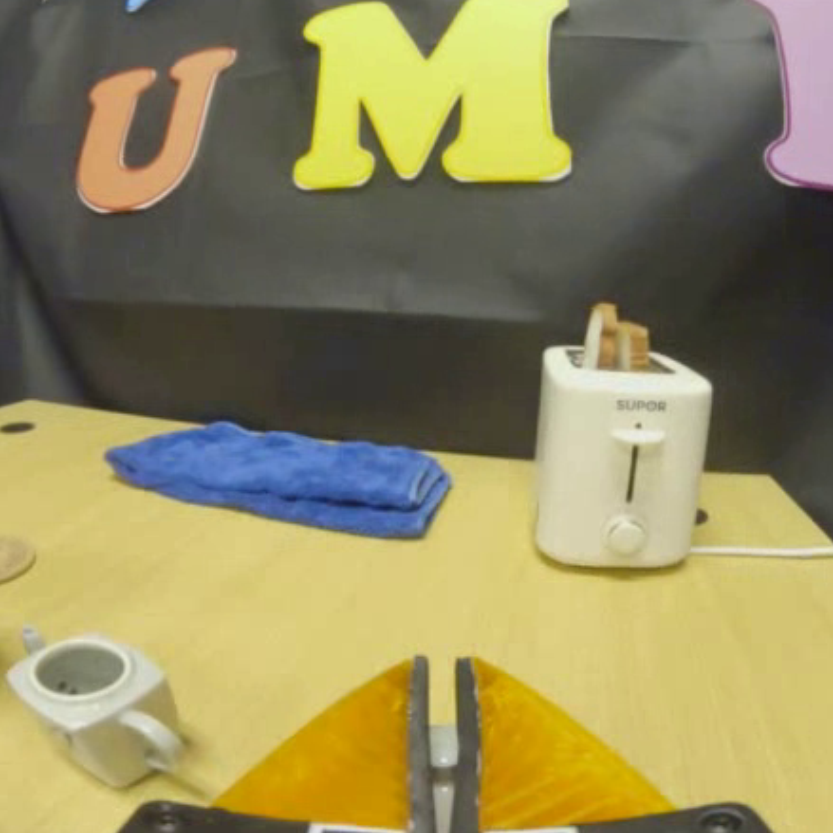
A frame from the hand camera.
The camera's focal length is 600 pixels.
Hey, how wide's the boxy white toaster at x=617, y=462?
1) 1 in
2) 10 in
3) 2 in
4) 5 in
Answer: 4)
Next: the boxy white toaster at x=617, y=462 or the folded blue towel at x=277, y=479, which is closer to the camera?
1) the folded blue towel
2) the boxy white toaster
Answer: 2)
